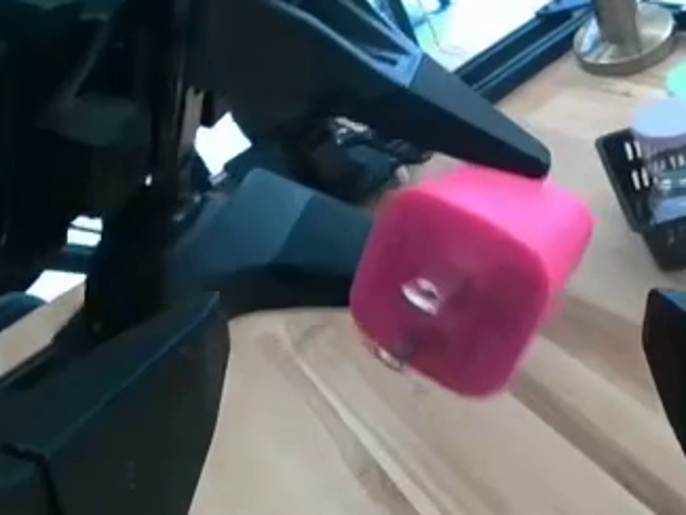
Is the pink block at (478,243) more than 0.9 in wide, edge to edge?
Yes.
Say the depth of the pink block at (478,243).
4.8 in.
